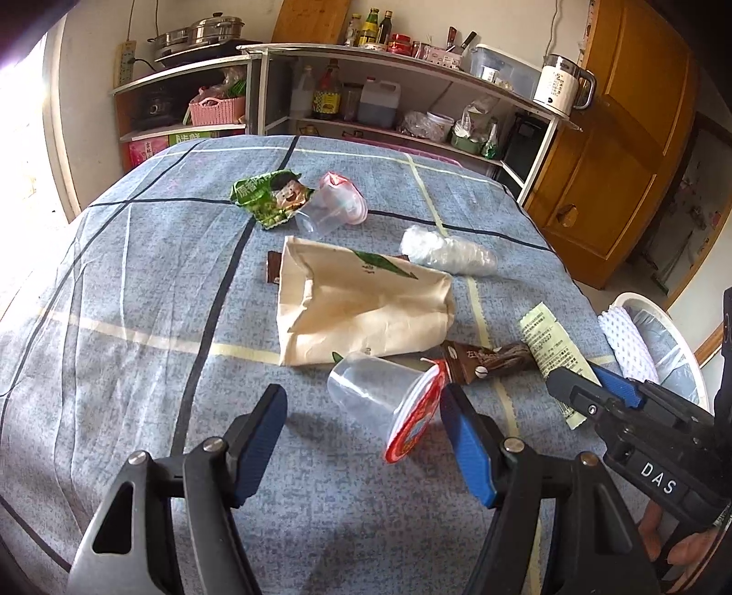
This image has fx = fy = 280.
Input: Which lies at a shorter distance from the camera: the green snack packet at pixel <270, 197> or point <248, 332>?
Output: point <248, 332>
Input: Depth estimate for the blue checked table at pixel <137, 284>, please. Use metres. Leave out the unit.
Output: 0.147
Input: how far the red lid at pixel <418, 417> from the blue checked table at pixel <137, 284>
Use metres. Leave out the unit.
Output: 0.190
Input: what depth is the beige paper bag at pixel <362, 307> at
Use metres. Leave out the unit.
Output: 0.147
